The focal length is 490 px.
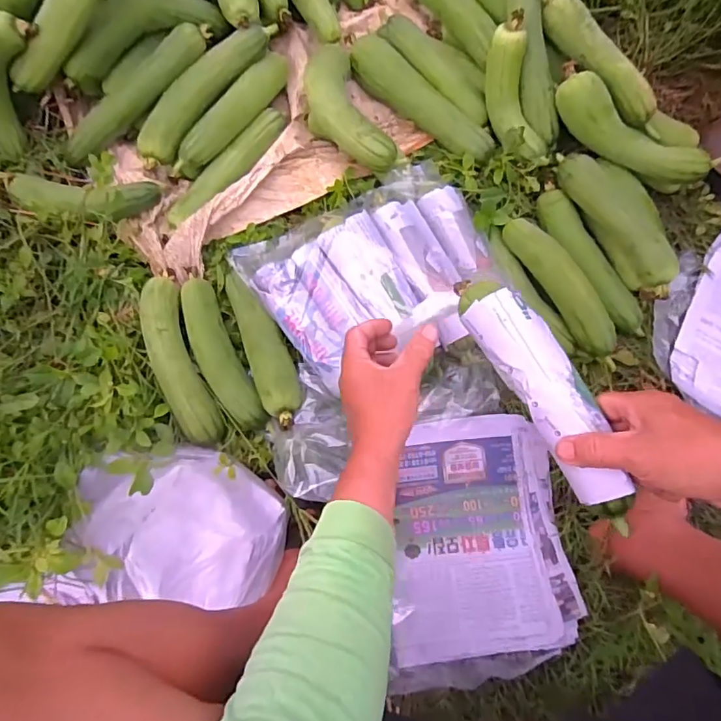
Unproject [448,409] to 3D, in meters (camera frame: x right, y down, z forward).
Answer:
(0.120, 0.067, 0.661)

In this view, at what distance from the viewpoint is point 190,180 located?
765 millimetres

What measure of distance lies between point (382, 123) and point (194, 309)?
422mm

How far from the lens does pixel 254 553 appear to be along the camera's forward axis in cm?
56.3

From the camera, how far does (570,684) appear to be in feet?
1.815

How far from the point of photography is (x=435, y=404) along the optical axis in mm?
670

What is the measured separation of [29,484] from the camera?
0.548 metres

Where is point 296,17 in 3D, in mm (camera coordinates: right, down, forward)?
(-101, -538, 765)

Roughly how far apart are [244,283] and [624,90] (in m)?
0.616

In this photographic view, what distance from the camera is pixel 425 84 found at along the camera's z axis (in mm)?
748

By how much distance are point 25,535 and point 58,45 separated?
2.069 ft

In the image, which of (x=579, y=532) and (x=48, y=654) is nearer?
(x=48, y=654)

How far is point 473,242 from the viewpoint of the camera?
26.49 inches

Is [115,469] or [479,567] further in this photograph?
[479,567]

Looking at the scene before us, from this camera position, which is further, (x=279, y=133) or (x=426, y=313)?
(x=279, y=133)

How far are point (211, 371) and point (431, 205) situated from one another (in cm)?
38.0

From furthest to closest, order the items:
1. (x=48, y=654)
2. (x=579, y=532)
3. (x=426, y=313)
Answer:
1. (x=579, y=532)
2. (x=426, y=313)
3. (x=48, y=654)

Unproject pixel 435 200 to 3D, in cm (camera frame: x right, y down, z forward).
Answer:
(10.3, -22.2, 67.7)

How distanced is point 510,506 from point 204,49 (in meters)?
0.789

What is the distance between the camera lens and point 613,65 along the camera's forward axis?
69.9 cm

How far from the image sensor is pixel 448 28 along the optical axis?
75.9 cm

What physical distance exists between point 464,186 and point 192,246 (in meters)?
0.413

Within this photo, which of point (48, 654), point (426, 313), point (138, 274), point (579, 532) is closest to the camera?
point (48, 654)
